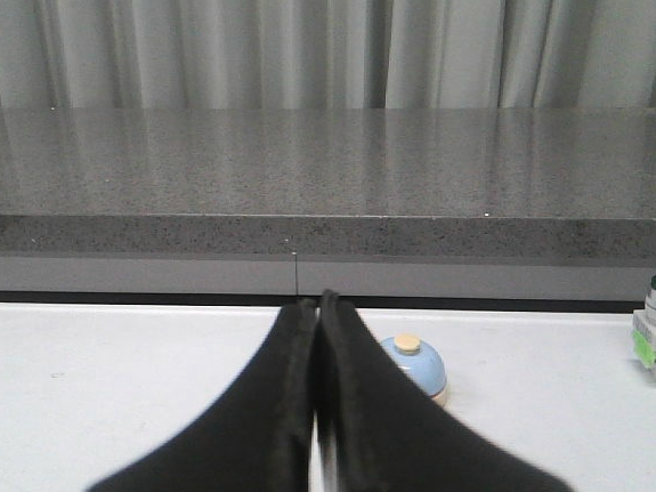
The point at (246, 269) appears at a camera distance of 557 millimeters.
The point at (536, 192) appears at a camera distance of 575 millimeters.
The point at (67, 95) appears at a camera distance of 1151 millimeters.
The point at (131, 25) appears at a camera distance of 1076 millimeters.
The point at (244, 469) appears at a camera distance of 63 millimeters.
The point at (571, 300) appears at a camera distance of 548 millimeters.
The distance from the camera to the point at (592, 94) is 1122 millimeters.
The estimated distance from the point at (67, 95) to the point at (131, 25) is 211 millimeters.
